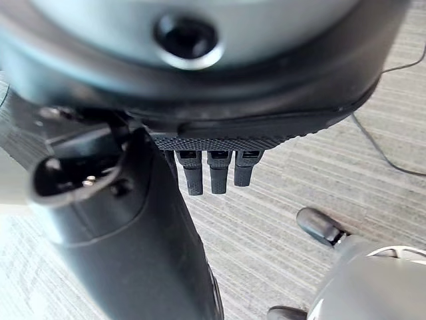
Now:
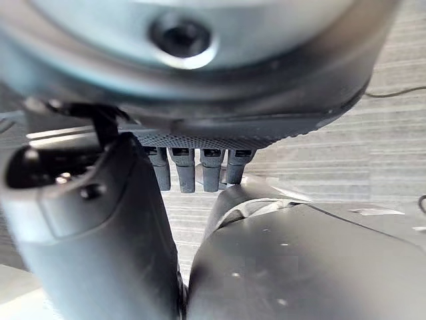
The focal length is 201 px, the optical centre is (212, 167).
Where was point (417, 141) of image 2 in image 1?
[410, 224]
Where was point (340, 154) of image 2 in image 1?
[333, 203]
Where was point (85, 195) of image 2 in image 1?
moved
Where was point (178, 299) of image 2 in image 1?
on the gripper
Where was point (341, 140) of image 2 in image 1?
[339, 191]
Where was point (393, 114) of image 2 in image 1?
[399, 189]
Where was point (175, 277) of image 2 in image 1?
on the gripper
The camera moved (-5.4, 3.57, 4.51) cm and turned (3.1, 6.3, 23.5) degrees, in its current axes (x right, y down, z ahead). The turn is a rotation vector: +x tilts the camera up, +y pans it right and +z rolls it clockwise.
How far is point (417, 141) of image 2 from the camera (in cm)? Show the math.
In image 1: (410, 224)
Lens distortion: small
Corrected for the turn = (410, 224) rotated by (-3.1, -6.3, -23.5) degrees = (379, 157)
Shift in x = 379 - 417 = -38 px
Pixels from centre = 379 - 212 = 167 px
Depth = (focal length * move right - pixels from centre * move ahead) / shift = (201 * (-5.4) - 167 * 4.51) / (-38) = (-1085.4 - 753.17) / (-38) = -1838.57 / (-38) = 48.4 cm
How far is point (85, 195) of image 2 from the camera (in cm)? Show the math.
In image 1: it moved, so can't triangulate
Estimated depth ~ 4.2 cm
